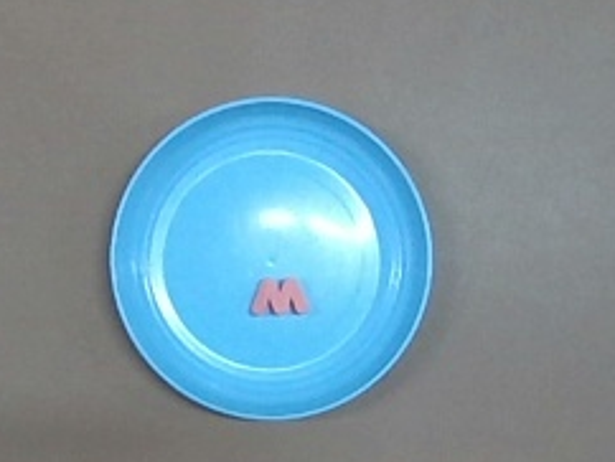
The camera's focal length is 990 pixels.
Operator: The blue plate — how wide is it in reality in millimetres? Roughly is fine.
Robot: 198
